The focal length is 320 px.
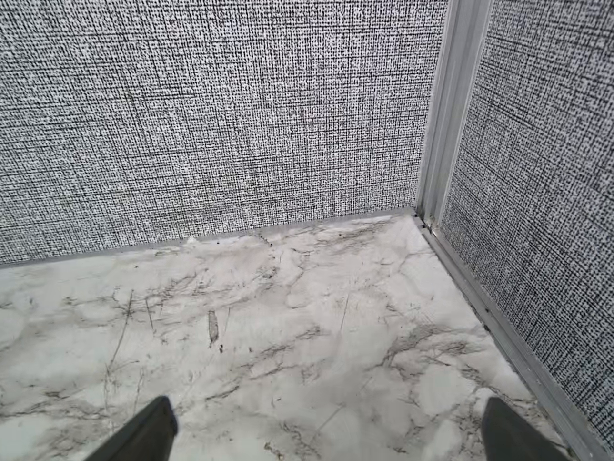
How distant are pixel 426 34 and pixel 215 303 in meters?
0.414

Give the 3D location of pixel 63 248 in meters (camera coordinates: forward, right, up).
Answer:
(0.491, -0.350, -0.025)

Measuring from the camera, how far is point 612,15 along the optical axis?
0.766 ft

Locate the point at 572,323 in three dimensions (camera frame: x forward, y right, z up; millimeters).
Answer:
(293, 262, -86)

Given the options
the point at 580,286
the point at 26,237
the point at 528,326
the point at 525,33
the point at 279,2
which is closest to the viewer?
the point at 580,286

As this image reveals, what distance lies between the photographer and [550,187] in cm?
30.4

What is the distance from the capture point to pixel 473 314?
34.4 cm

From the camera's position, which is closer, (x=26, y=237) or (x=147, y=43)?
(x=147, y=43)

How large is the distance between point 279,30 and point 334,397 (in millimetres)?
384

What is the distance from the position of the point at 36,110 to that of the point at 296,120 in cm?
30.7

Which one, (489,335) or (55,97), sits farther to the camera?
(55,97)

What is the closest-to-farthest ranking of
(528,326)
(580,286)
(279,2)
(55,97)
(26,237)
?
(580,286), (528,326), (279,2), (55,97), (26,237)

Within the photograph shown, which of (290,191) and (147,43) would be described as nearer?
(147,43)

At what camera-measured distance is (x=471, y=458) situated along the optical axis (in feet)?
0.789

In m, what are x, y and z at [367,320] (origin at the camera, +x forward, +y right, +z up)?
(0.347, 0.068, -0.093)

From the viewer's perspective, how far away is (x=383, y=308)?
0.359 meters

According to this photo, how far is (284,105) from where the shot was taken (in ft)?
1.429

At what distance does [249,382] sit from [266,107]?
1.036 ft

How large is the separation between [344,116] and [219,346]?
0.322 m

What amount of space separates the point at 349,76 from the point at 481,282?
310mm

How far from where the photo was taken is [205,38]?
0.386 meters

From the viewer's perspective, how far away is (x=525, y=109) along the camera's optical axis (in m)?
0.326

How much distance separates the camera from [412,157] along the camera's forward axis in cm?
49.5
